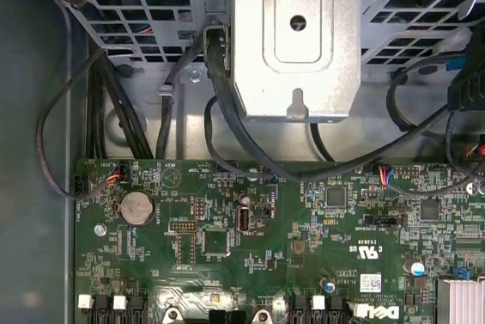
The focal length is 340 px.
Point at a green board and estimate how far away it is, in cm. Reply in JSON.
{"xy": [342, 231], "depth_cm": 21.0}
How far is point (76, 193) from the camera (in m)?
0.208
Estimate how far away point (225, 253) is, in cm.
21.1
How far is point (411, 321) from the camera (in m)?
0.209
